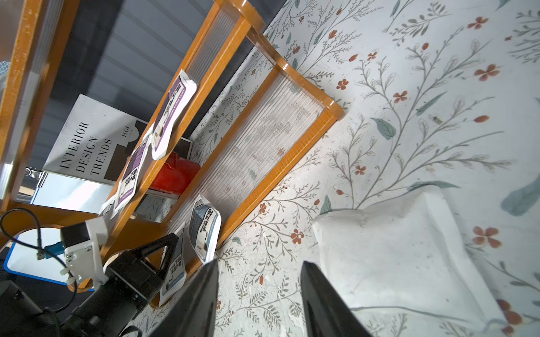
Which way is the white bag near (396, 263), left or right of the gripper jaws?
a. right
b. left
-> a
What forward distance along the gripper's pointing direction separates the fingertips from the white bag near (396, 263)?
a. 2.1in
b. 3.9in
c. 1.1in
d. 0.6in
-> a
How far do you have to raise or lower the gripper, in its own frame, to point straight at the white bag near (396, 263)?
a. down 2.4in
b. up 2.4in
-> a
